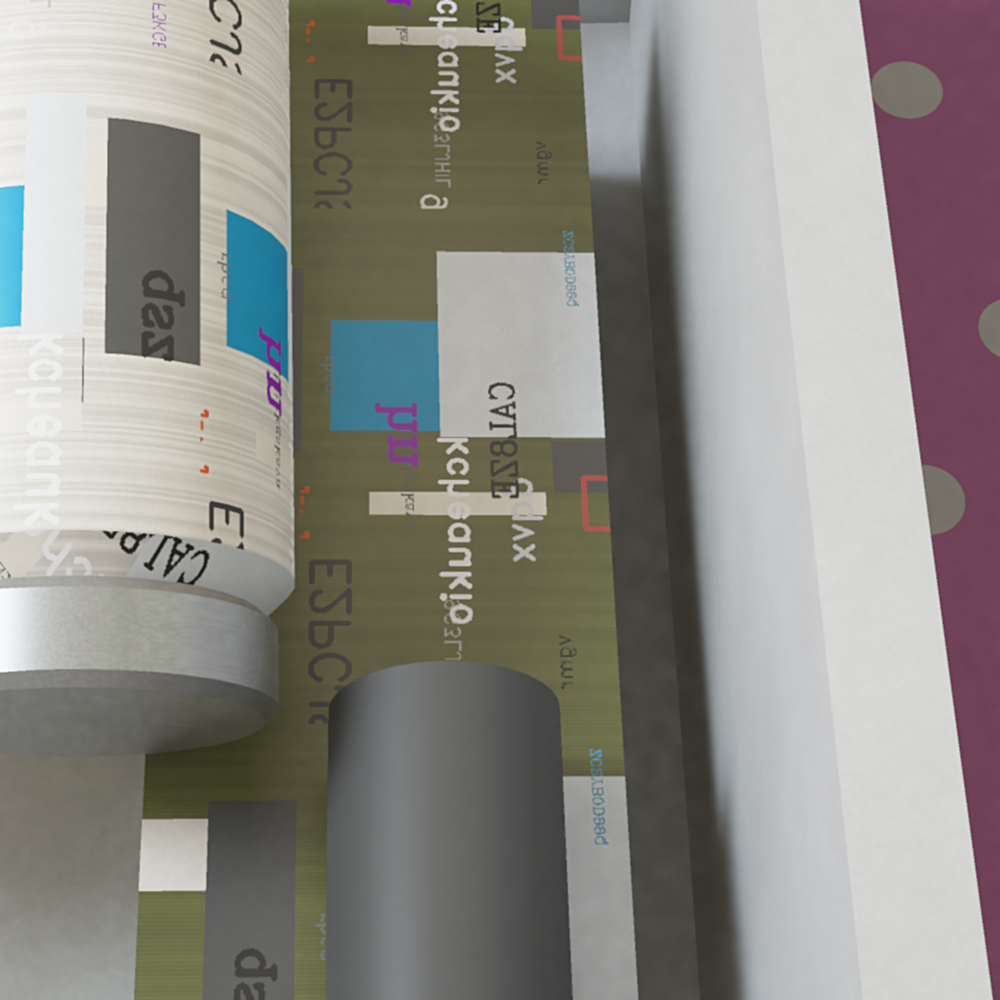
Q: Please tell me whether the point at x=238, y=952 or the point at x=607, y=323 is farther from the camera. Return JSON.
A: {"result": "point at x=607, y=323"}
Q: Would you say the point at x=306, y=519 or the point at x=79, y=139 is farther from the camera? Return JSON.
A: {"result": "point at x=306, y=519"}
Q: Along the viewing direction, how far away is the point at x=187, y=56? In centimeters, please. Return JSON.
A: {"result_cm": 32.4}
